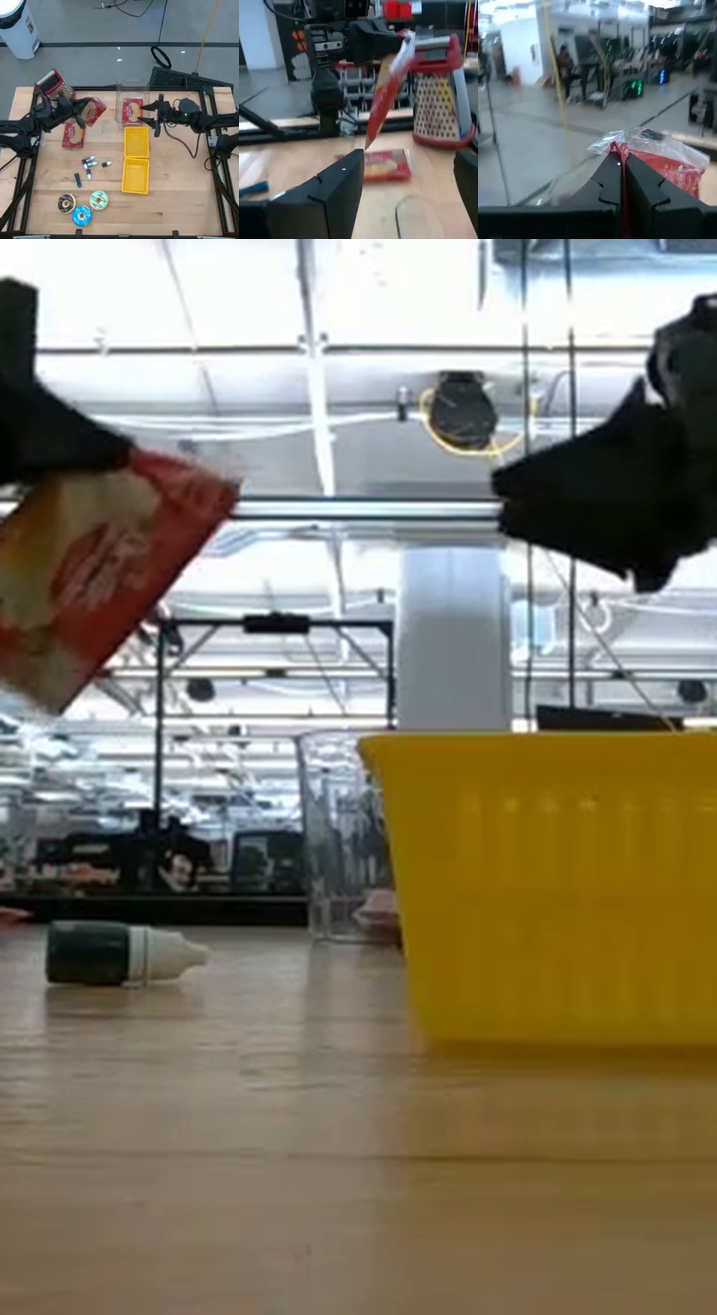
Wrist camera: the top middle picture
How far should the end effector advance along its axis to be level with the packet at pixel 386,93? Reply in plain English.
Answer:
The packet at pixel 386,93 lies ahead of the gripper tips, along the gripper axis, by 5.6 inches.
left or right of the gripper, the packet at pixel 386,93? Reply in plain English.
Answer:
For alignment with the packet at pixel 386,93, the direction of travel is left.
